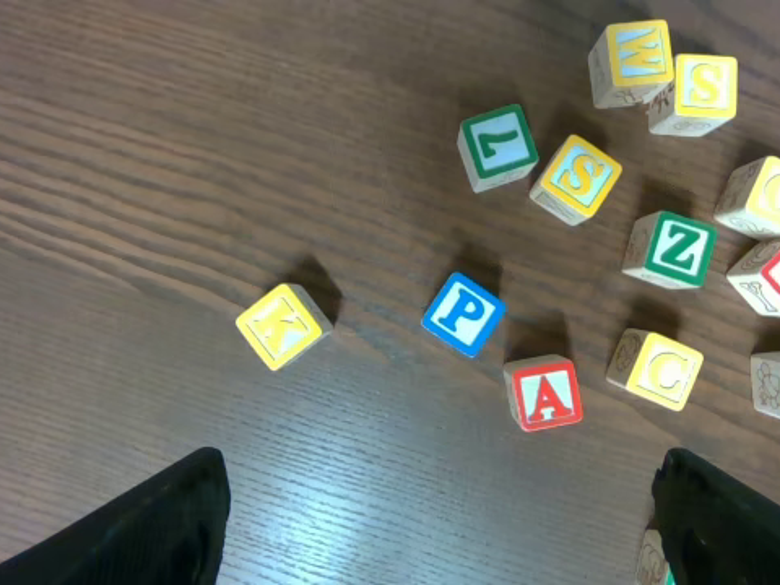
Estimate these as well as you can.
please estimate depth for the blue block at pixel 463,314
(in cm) 24.6 centimetres
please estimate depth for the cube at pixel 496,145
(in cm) 24.7 centimetres
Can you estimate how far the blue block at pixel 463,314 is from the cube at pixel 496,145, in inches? 3.2 inches
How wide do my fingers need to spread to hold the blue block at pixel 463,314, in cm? 3.0 centimetres
